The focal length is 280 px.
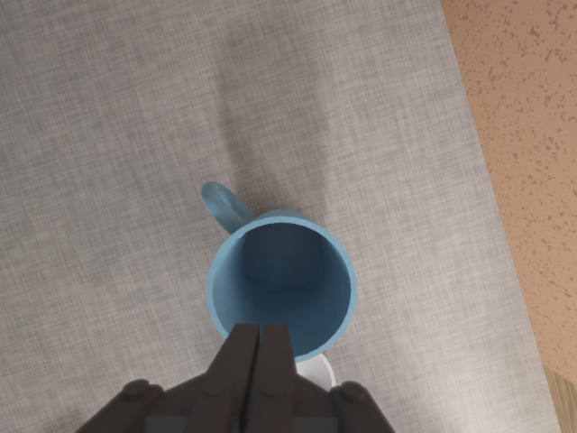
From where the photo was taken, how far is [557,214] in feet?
1.763

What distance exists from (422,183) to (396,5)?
0.148 meters

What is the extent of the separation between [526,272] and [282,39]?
0.763 metres

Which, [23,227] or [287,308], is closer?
[287,308]

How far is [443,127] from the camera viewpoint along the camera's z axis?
0.782ft

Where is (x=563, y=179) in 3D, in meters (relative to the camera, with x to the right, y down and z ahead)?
(0.495, -0.067, 0.504)

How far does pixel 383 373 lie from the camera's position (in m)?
0.251

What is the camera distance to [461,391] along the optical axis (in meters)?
0.253

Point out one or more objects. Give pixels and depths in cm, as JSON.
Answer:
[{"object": "mug", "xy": [279, 274], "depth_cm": 24.0}]

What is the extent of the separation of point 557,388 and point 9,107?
1.894 metres

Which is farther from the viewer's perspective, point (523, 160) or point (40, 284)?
point (523, 160)

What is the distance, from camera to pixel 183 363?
248mm

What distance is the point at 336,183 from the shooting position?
9.45 inches

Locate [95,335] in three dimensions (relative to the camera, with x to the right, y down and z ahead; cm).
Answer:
(-16.9, 10.4, 24.5)

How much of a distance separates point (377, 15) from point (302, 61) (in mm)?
72

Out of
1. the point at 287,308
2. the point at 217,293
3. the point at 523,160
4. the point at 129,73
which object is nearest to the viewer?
the point at 217,293

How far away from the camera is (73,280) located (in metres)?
0.242

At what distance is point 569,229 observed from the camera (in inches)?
20.64
